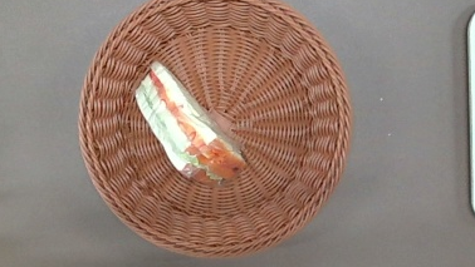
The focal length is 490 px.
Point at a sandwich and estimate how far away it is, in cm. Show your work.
Position in the image: (189, 125)
Edge pixels: (140, 82), (224, 178)
Apparent size = sqrt((224 - 140)^2 + (178 - 82)^2) = 128 px
Physical size ≈ 14.1 cm
Distance from the camera = focal length * physical size / apparent size = 490 * 14.1 / 128 = 54.0 cm
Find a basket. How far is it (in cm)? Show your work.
Position in the image: (116, 176)
Edge pixels: (79, 120), (351, 120)
Apparent size = 351 - 79 = 272 px
Physical size ≈ 29.0 cm
Distance from the camera = focal length * physical size / apparent size = 490 * 29.0 / 272 = 52.2 cm
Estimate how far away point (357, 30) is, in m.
0.555
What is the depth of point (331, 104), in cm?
52.6
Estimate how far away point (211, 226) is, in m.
0.579
